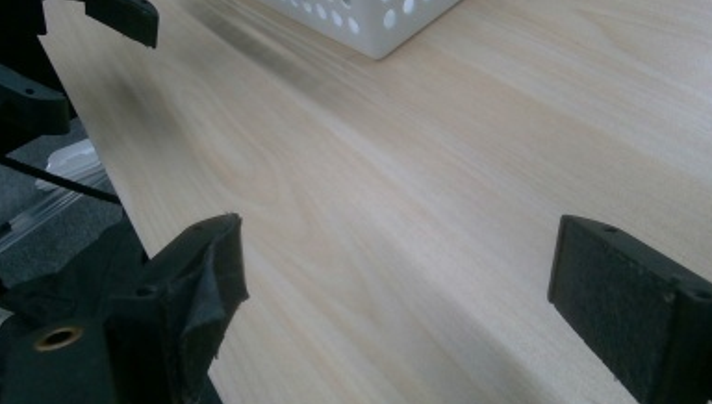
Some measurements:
<question>If you stretched a string from the point at (445, 173) straight to the point at (334, 123), how long would it be? Measure in centimeters.</question>
<answer>~6.9 centimetres</answer>
<question>distance from the point at (553, 390) to the point at (67, 37)? Measure in centimeters.</question>
<answer>Estimated: 43.8 centimetres.</answer>
<question>Length of the straight line joining the point at (230, 227) and the point at (305, 297)? Measure in centimeters.</question>
<answer>The distance is about 8.2 centimetres.</answer>
<question>Which is farther out, the point at (230, 227) or the point at (305, 297)?</question>
<answer>The point at (305, 297) is the more distant one.</answer>
